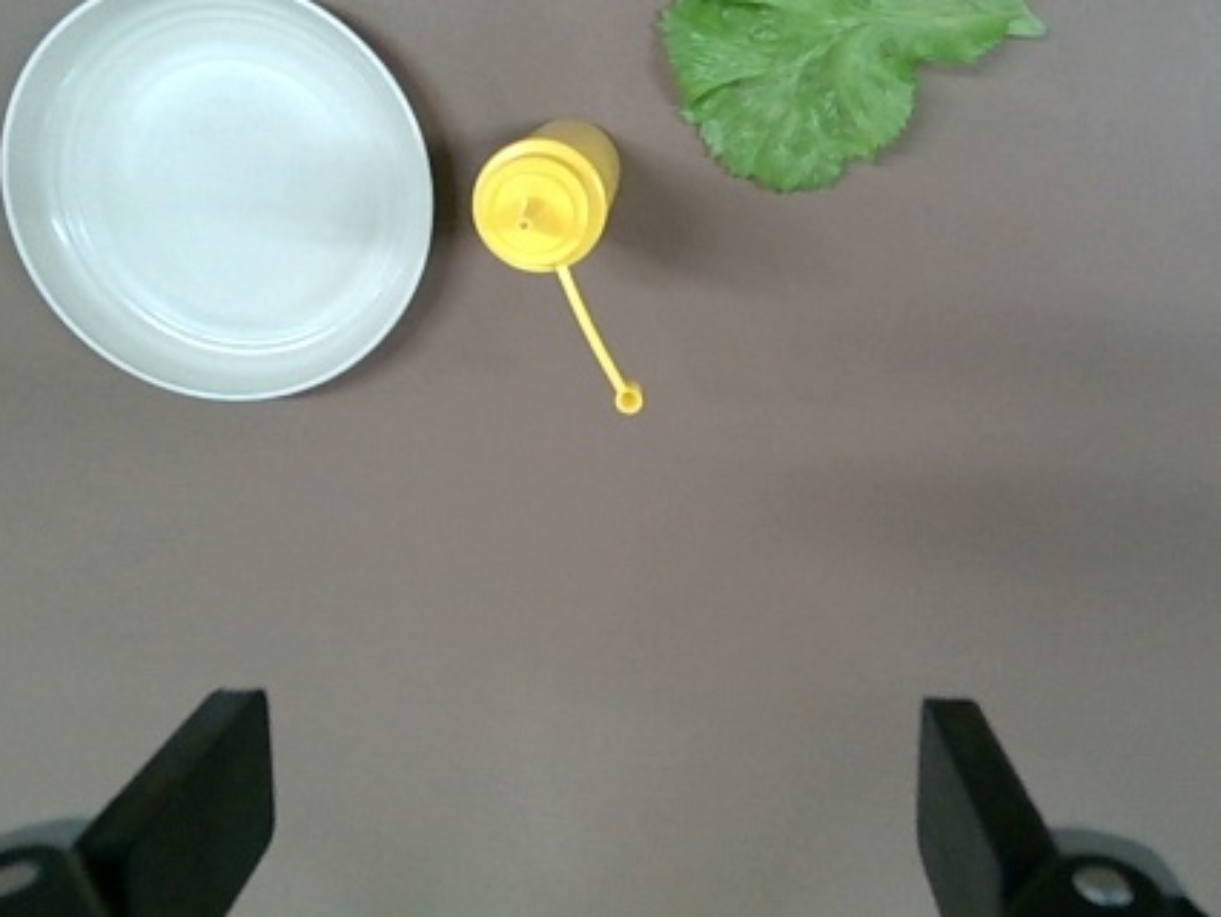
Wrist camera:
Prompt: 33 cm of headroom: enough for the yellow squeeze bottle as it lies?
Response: Yes

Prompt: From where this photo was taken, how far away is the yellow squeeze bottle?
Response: About 38.1 cm

